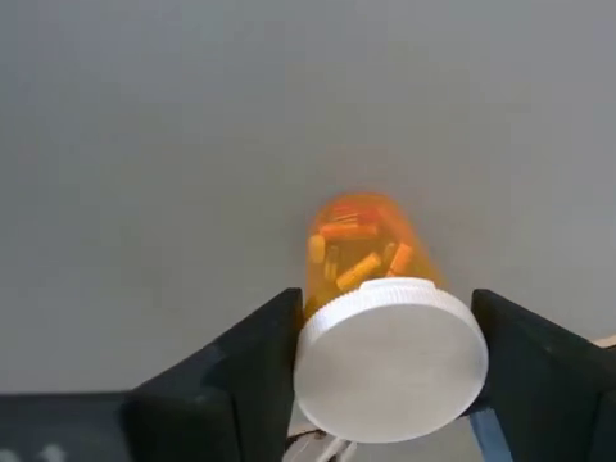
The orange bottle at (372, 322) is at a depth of 3.3 inches.
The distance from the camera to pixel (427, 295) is 3.3 inches.
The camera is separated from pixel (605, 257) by 6.2 inches.
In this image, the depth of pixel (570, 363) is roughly 2.4 inches.
